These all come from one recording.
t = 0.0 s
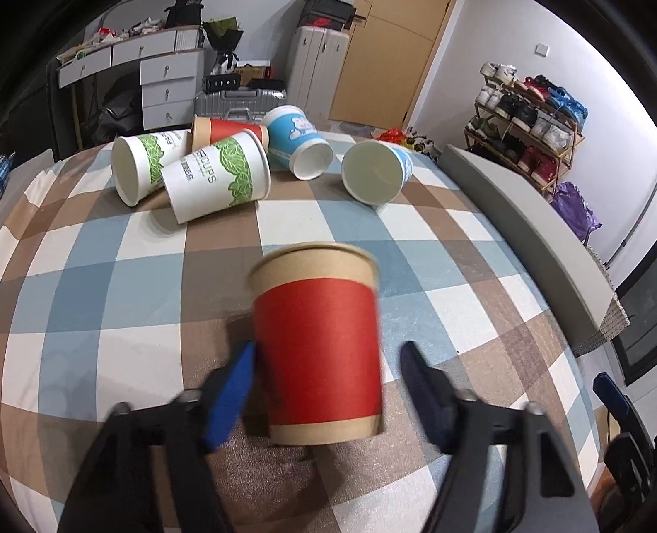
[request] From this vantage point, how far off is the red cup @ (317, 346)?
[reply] That's 9.0 centimeters.
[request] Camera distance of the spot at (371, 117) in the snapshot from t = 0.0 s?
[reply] It's 193.0 centimeters away.
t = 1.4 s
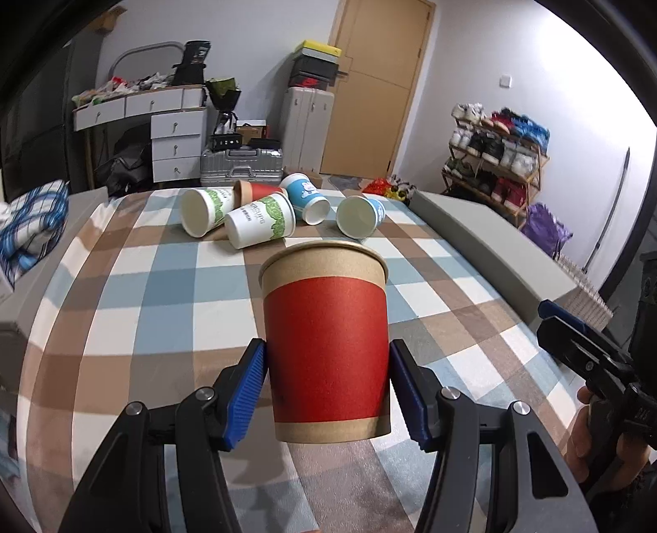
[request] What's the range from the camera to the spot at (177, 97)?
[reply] Maybe 107.3 centimeters.
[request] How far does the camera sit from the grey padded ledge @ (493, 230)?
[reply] 52.9 centimeters from the camera.
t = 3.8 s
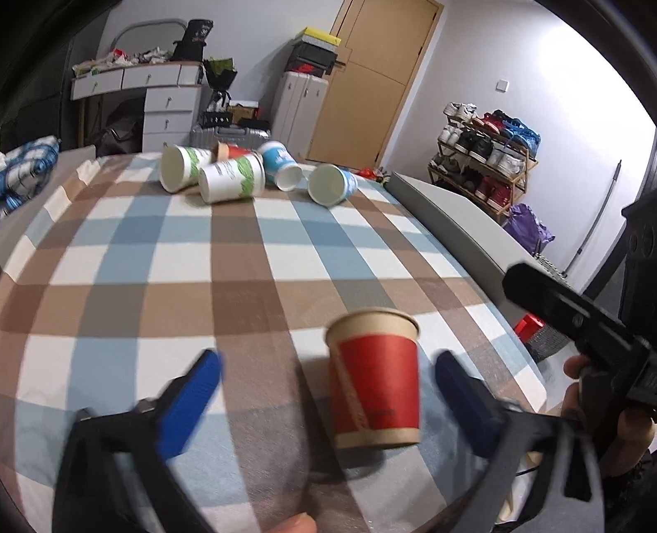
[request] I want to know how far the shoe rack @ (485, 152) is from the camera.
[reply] It's about 117.5 centimeters away.
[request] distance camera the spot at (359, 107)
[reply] I'd say 196.8 centimeters.
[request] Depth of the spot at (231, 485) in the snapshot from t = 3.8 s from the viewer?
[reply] I'd estimate 10.0 centimeters.
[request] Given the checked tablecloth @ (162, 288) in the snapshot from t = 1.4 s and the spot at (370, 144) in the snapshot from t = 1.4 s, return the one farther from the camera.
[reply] The spot at (370, 144) in the snapshot from t = 1.4 s is deeper.
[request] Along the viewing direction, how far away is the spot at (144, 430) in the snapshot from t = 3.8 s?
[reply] Looks like 4.9 centimeters.
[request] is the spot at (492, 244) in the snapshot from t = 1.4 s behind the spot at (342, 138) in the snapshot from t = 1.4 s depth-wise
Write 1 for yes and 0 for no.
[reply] 0
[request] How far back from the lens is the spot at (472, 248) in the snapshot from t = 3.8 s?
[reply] It's about 41.8 centimeters away.
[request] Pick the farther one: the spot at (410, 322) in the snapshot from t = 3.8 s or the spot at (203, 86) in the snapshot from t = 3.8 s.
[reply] It's the spot at (203, 86) in the snapshot from t = 3.8 s.
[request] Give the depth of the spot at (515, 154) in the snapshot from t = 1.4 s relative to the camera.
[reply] 102.7 centimeters or so.
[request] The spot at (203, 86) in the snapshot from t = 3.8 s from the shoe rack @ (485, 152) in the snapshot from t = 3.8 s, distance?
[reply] The distance is about 193.6 centimeters.
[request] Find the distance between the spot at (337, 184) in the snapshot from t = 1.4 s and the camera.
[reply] Roughly 209.3 centimeters.
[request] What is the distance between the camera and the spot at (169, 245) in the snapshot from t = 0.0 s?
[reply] It's roughly 17.7 centimeters from the lens.
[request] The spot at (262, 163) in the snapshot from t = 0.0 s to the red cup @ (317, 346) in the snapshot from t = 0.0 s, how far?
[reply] Roughly 15.7 centimeters.
